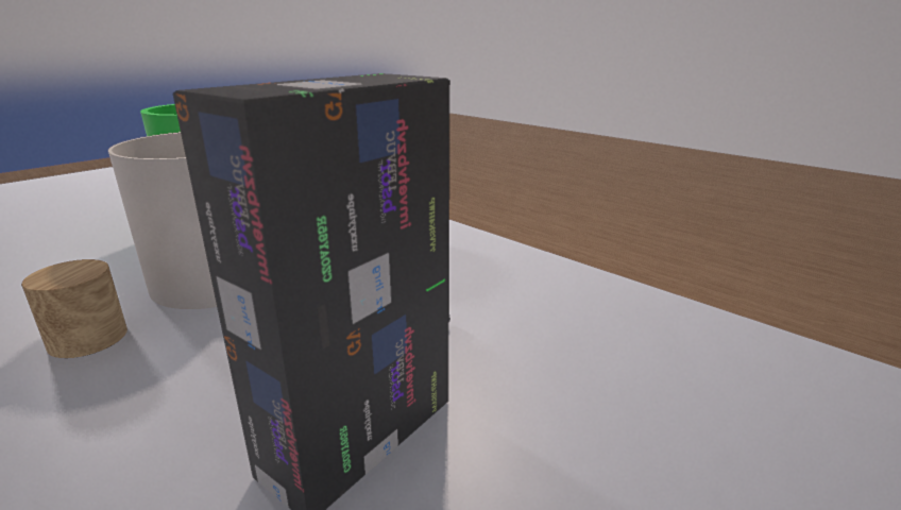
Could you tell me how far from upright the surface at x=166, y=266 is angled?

1°

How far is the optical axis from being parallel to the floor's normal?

66°

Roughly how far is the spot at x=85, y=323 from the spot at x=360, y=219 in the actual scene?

193 mm

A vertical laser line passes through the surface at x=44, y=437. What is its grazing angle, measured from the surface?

90°

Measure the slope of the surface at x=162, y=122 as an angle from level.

89°

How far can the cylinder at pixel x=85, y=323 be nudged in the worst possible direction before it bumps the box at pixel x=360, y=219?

137 mm

